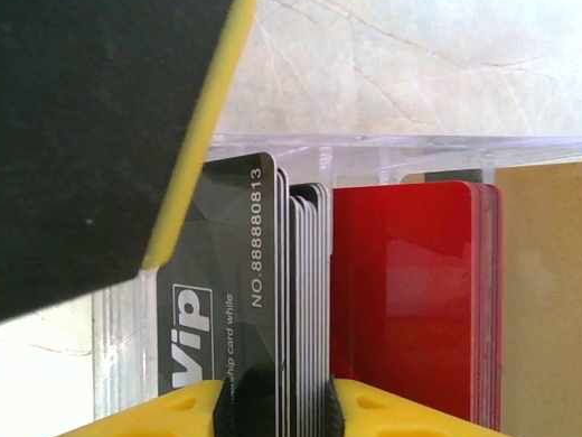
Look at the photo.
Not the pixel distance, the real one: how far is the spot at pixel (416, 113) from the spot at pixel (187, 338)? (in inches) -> Around 4.2 in.
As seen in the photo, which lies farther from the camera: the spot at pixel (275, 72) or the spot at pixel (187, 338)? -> The spot at pixel (275, 72) sits farther back.
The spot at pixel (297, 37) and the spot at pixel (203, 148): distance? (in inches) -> I'd say 4.1 in.
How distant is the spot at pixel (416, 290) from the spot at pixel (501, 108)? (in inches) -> My estimate is 4.1 in.
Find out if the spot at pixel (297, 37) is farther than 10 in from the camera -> Nope.
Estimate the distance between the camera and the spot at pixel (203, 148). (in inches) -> Maybe 2.0 in.
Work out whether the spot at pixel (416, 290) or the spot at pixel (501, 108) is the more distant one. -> Looks like the spot at pixel (501, 108).
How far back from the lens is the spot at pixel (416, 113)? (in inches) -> Approximately 6.0 in.
